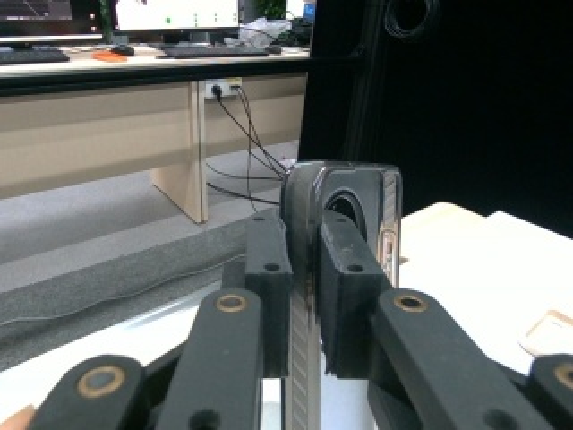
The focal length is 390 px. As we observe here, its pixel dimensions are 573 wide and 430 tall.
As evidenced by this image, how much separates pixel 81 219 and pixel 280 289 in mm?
1995

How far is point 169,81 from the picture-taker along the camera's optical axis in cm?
98.7

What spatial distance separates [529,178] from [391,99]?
0.52 meters

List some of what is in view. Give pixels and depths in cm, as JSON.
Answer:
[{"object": "thin case", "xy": [307, 189], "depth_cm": 11.2}]

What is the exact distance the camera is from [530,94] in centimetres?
108.1

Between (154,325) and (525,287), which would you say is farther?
(525,287)

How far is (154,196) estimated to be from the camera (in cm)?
206.1

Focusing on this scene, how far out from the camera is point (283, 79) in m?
1.73

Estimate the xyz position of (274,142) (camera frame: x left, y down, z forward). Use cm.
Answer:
(5.9, -34.6, 185.5)

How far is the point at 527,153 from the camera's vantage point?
1.12 metres

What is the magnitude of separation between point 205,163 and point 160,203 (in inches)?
17.10

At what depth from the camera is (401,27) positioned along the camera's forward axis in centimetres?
127.3

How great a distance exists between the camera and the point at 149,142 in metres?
1.51

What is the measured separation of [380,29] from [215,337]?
56.49 inches

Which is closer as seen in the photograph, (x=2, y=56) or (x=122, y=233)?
(x=2, y=56)

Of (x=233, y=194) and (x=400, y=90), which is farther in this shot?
(x=233, y=194)

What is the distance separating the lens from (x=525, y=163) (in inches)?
44.62

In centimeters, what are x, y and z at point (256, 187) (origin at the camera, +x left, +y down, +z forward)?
(16.7, -15.4, 215.6)
